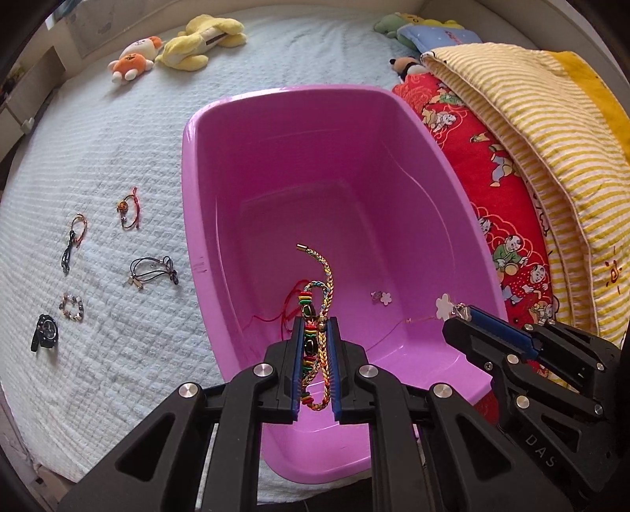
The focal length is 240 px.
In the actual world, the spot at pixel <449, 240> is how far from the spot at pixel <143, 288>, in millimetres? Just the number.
427

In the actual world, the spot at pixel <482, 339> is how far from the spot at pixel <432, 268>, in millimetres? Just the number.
184

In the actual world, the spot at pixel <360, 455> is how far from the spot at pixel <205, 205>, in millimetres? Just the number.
237

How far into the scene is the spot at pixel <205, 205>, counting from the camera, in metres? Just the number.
0.181

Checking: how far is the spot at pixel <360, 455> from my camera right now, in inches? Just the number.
5.6

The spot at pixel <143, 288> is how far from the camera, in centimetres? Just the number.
30.6

